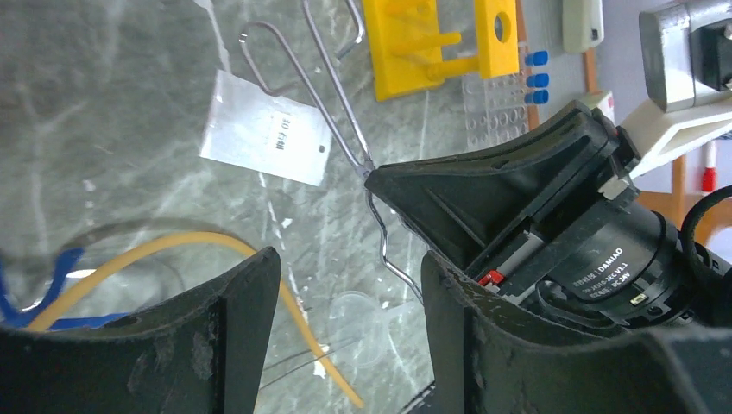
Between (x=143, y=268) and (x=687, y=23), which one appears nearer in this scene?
(x=687, y=23)

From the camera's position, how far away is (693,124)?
14.1 cm

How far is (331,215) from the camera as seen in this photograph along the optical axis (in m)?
0.318

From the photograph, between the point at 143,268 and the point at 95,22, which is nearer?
the point at 95,22

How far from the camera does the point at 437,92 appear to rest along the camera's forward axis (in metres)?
0.375

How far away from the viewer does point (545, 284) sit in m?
0.201

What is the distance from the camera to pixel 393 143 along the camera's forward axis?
0.349 meters

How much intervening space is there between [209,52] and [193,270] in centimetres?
14.6

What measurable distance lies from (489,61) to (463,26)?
137 mm

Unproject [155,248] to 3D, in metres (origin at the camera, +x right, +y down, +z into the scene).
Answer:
(-0.125, 0.024, 0.221)

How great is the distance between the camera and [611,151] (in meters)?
0.152

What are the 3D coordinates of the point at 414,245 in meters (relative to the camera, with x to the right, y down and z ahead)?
(0.051, 0.037, 0.387)

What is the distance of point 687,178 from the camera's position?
429 millimetres

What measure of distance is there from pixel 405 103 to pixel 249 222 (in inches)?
7.15

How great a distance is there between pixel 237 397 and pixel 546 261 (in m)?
0.143

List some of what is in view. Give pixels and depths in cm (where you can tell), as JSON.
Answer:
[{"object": "yellow rack", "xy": [423, 42], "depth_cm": 29.1}, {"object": "clear funnel", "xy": [366, 316]}]

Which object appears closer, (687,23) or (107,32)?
(687,23)

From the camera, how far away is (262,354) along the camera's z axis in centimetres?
12.2
